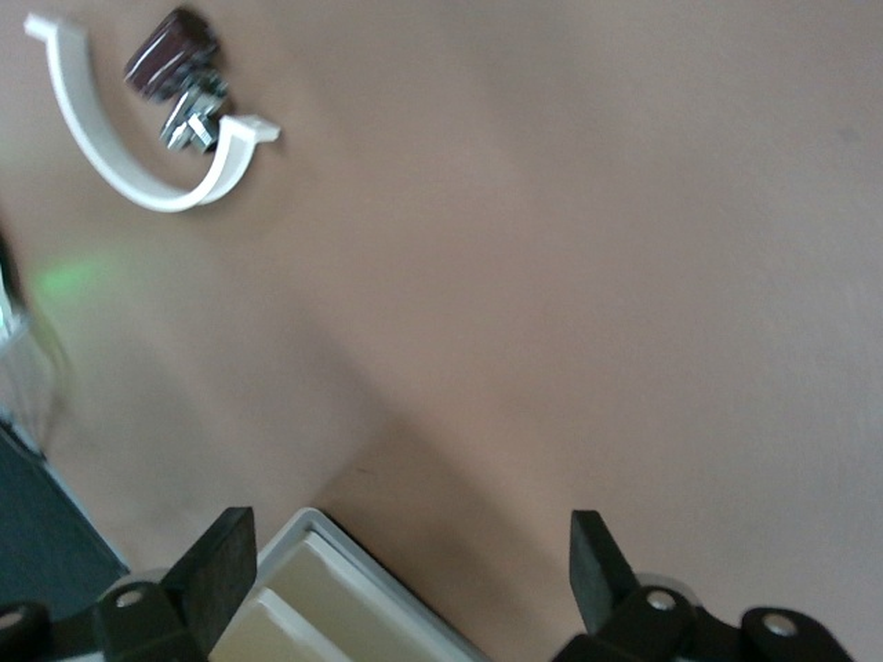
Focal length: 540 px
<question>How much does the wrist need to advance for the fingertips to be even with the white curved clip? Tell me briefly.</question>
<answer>About 0.222 m.</answer>
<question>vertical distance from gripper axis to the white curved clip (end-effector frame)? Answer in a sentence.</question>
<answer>The white curved clip is 0.247 m up.</answer>
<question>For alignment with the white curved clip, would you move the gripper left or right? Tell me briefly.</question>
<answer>Hmm, left.</answer>
